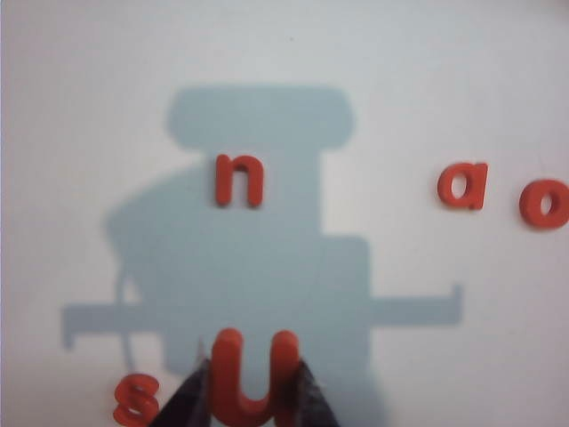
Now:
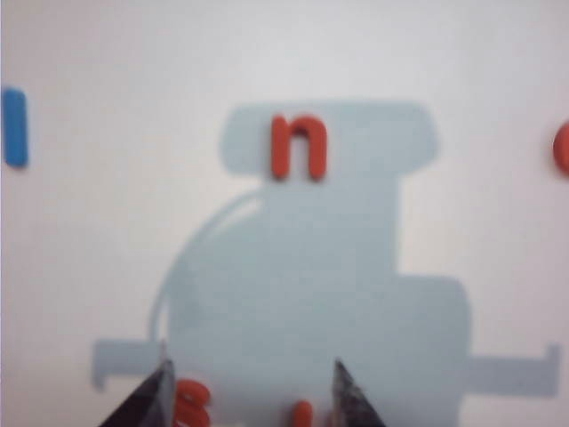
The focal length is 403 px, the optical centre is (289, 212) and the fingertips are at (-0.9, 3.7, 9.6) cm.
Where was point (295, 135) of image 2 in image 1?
[236, 170]
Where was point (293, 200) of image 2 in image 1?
[236, 223]
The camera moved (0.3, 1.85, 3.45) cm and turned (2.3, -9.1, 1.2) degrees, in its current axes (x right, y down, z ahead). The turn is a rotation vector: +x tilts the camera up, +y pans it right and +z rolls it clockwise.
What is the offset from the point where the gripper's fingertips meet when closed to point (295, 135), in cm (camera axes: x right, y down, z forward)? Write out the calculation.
Same point in image 1: (236, 170)
Lens distortion: small
With the camera's turn undone = (236, 170) rotated by (-2.3, 9.1, -1.2) degrees = (300, 187)
Disparity in y = 187 - 135 = 52 px
Pixels from centre = 187 - 212 = -25 px
Depth = (focal length × move down - pixels from centre × move ahead) / disparity = (403 × 1.85 - (-25) × 3.45) / 52 = (745.55 - (-86.25)) / 52 = 831.8 / 52 = 16.0 cm
Right of the camera = (x - centre x) × depth / focal length = (295 - 289) × 16.0 / 403 = 0.2 cm
Down from the camera = (y - centre y) × depth / focal length = (135 - 212) × 16.0 / 403 = -3.1 cm
From the fingertips = (right, down, depth) - fingertips = (0.2, -3.1, 16.0) - (-0.9, 3.7, 9.6) = (1.1, -6.8, 6.4) cm
Would closing now pinch that exact spot? no
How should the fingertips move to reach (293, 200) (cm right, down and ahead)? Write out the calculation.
Same point in image 1: (236, 223)
Lens distortion: small
With the camera's turn undone = (236, 223) rotated by (-2.3, 9.1, -1.2) degrees = (301, 240)
Disparity in y = 240 - 200 = 40 px
Pixels from centre = 240 - 212 = 28 px
Depth = (focal length × move down - pixels from centre × move ahead) / disparity = (403 × 1.85 - 28 × 3.45) / 40 = (745.55 - 96.6) / 40 = 648.95 / 40 = 16.2 cm
Right of the camera = (x - centre x) × depth / focal length = (293 - 289) × 16.2 / 403 = 0.2 cm
Down from the camera = (y - centre y) × depth / focal length = (200 - 212) × 16.2 / 403 = -0.5 cm
From the fingertips = (right, down, depth) - fingertips = (0.2, -0.5, 16.2) - (-0.9, 3.7, 9.6) = (1.1, -4.2, 6.6) cm
Would closing now pinch that exact spot? no
